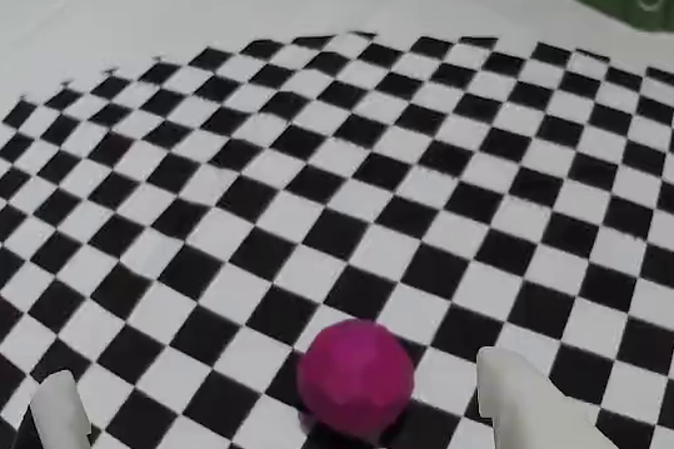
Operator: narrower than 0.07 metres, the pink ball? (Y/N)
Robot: Y.
